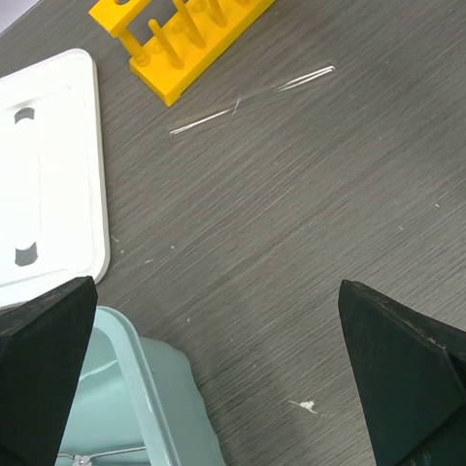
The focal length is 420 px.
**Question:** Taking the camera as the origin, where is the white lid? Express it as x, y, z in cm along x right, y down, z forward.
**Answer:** (-22.2, -0.2, 46.7)

